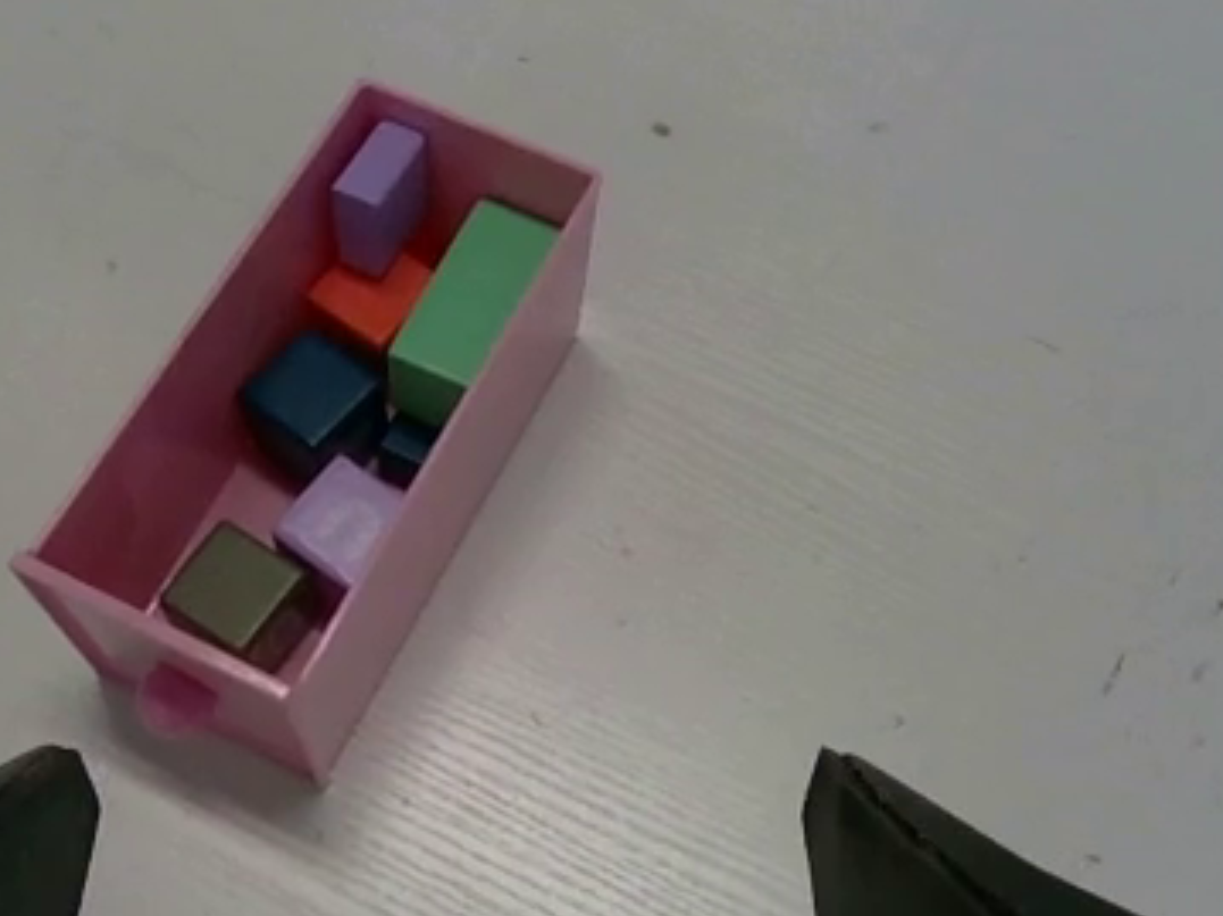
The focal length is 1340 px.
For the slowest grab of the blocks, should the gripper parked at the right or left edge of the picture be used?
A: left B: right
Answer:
B
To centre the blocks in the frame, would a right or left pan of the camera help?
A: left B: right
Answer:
A
